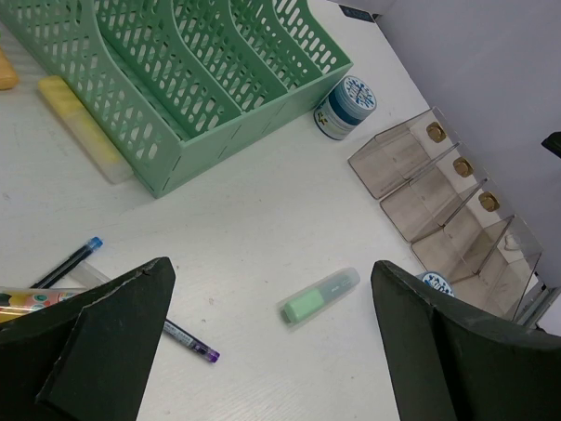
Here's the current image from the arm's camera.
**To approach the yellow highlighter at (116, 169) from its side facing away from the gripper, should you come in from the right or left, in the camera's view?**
Left.

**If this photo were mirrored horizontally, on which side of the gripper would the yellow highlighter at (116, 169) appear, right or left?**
Right.

